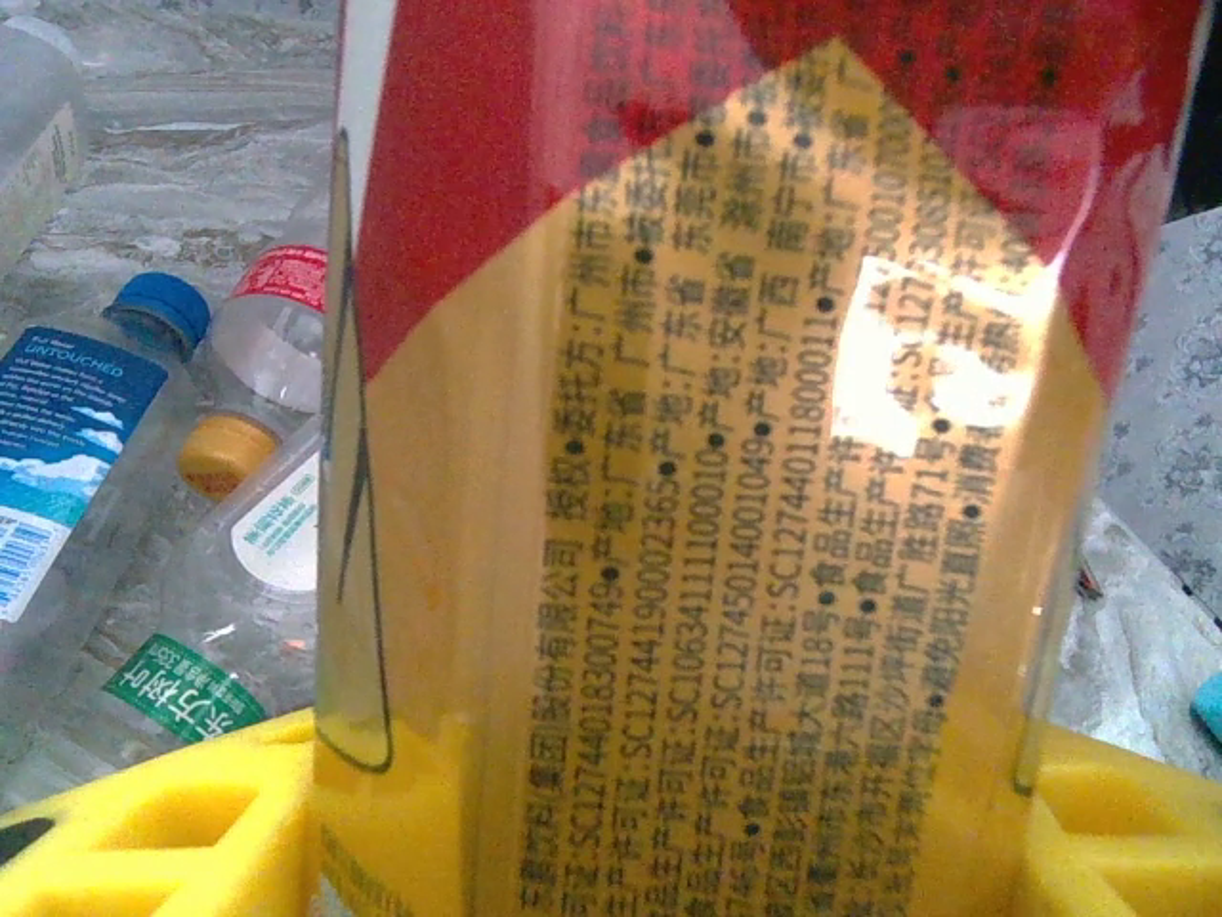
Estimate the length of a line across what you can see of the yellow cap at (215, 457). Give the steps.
True span ≈ 2.9 cm
Edges: (189, 484), (250, 423)
Span in pixels = sqrt((250 - 189)^2 + (484 - 423)^2) = 86 px
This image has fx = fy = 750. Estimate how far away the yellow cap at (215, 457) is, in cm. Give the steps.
Depth = focal length * true span / span in pixels = 750 * 2.9 / 86 = 25.3 cm
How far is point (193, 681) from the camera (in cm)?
19.8
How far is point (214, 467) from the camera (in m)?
0.243
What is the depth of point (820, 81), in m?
0.048
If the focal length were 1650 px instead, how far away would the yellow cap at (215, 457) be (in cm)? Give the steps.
Depth = focal length * true span / span in pixels = 1650 * 2.9 / 86 = 55.6 cm
